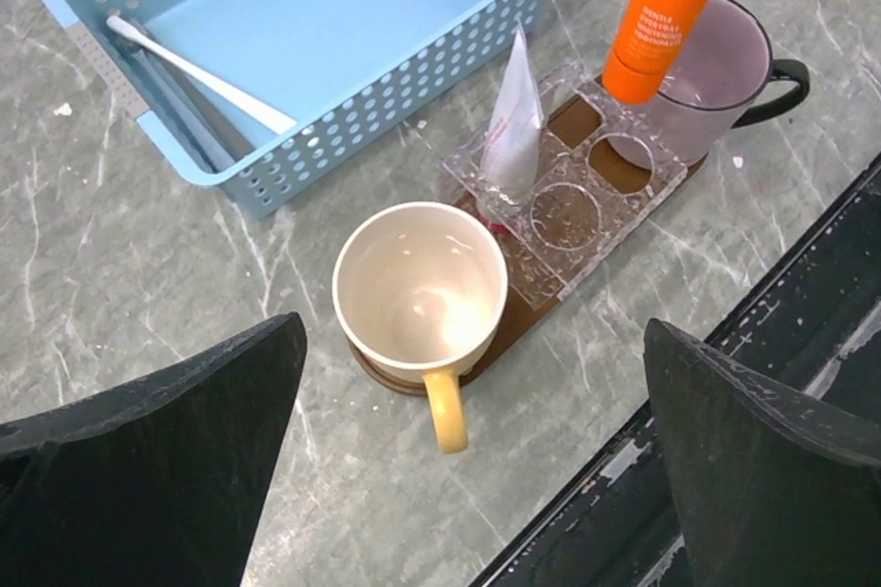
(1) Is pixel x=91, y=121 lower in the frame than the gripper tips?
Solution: no
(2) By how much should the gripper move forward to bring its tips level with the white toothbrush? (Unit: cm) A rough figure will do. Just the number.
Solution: 28
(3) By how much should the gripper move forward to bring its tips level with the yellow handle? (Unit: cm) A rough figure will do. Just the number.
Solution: 4
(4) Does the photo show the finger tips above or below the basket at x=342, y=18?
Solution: below
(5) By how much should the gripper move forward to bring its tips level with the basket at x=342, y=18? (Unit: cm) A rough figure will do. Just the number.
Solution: 36
